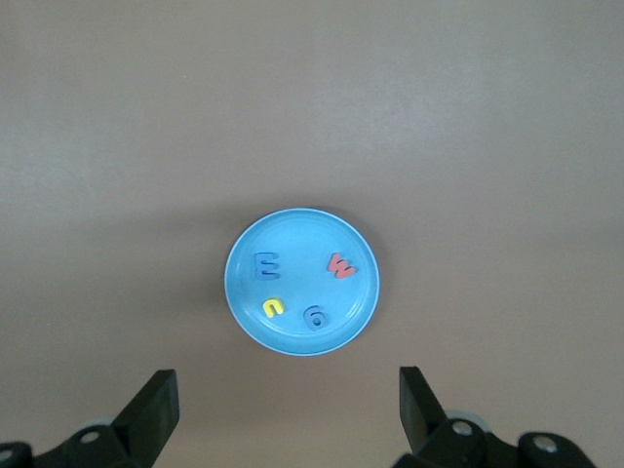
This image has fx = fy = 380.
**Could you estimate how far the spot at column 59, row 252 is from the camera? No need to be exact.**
51 cm

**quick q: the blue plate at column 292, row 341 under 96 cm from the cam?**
yes

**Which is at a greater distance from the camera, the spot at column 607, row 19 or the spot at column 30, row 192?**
the spot at column 30, row 192

